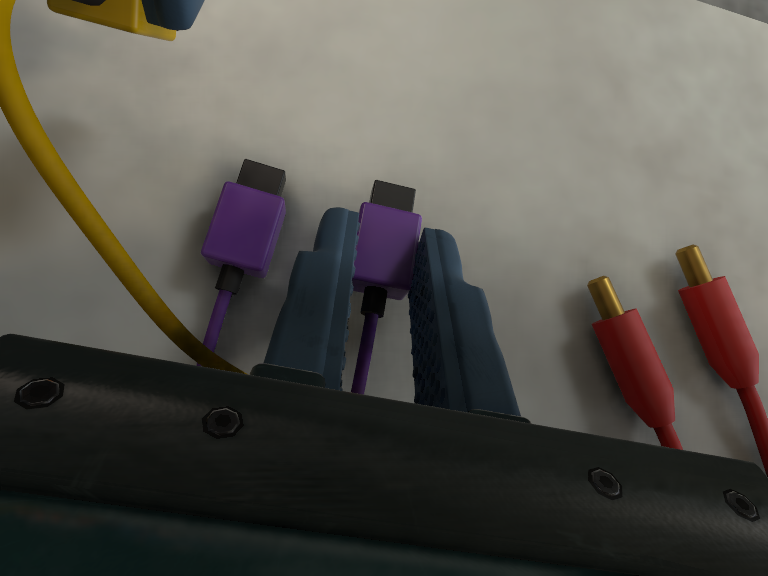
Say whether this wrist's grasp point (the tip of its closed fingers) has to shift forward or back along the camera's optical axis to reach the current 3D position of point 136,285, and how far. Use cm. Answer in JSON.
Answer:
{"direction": "back", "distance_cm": 5.9}

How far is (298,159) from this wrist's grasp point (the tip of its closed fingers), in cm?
5.1

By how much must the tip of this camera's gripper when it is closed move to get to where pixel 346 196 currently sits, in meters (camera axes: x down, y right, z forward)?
(-0.020, -0.014, 0.023)

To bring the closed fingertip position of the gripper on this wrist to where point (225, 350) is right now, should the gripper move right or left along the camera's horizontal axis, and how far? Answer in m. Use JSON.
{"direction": "left", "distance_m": 0.052}

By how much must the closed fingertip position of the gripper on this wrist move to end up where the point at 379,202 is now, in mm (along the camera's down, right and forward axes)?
(-14, -2, 3)

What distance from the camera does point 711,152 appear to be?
0.671ft

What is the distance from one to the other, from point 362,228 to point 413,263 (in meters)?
0.02

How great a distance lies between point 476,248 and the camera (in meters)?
0.18

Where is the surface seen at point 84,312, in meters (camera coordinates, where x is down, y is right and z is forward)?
(0.008, -0.096, 0.154)

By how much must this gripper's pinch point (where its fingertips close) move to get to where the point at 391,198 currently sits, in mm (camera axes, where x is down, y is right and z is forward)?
(-16, 2, 4)

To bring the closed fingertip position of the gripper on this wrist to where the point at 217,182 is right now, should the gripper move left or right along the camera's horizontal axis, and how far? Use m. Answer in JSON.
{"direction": "left", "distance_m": 0.058}

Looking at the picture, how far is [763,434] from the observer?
0.576 ft

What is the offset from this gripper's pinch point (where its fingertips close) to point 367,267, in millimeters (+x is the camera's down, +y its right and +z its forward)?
(7, -5, -8)

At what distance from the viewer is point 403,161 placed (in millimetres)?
181

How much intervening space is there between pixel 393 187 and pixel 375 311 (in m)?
0.04

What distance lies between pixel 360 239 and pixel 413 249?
0.02 metres

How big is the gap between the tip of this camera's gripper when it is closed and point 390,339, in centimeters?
3.5

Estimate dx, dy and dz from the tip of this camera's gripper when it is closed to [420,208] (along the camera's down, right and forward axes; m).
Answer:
(-0.016, 0.013, 0.027)

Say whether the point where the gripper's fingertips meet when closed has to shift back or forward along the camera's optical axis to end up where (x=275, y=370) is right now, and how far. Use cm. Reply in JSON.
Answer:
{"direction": "back", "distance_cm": 7.3}

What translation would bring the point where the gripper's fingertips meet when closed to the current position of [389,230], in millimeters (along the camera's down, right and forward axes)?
(-5, 2, -3)
